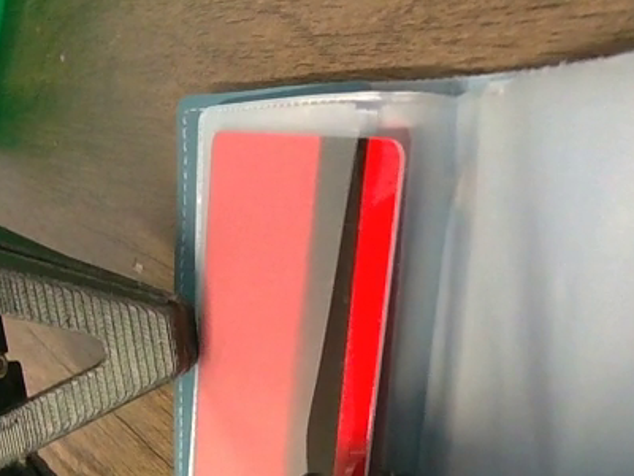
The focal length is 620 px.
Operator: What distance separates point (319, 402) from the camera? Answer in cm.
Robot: Maybe 10.2 cm.
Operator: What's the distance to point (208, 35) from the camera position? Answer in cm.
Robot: It's roughly 14.9 cm from the lens.
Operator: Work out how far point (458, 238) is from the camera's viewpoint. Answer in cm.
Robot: 8.8 cm.
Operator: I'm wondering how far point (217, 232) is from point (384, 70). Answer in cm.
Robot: Estimated: 4.7 cm.
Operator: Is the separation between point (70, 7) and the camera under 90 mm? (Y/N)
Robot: N
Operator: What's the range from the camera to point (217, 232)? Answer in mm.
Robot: That's 127 mm.
